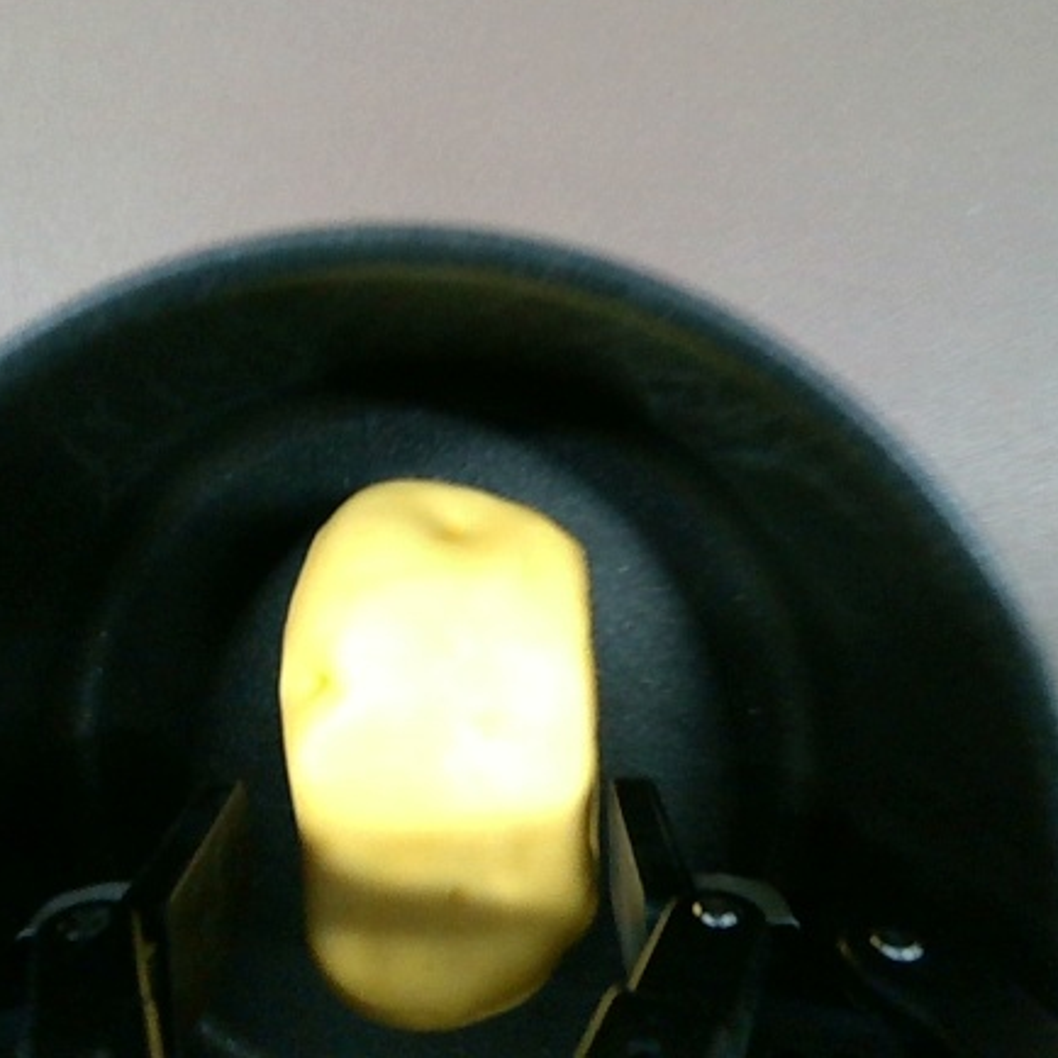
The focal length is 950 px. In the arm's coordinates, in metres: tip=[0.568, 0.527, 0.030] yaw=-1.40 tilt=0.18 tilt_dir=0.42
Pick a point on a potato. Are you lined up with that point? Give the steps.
Potato: pixel (435, 742)
Spot straight below the gripper: (426, 820)
Gap right in the image: about 0.003 m
Gap up in the image: about 0.018 m
Image right, in the arm's axes = (cos(yaw), sin(yaw)) = (cos(-1.40), sin(-1.40)) = (0.170, -0.985)
Image up, in the arm's axes = (-sin(yaw), cos(yaw)) = (0.985, 0.170)
Move = gap right * image right + gap up * image up = 0.003 * (0.170, -0.985) + 0.018 * (0.985, 0.170) = (0.018, 0.000) m
Goal = tip + move = (0.568, 0.527) + (0.018, 0.000) = (0.586, 0.527) m
Length of the move = sqrt(0.018^2 + 0.000^2) = 0.018 m
Lined up (within 0.02 m)? 0.018 < 0.02, so yes
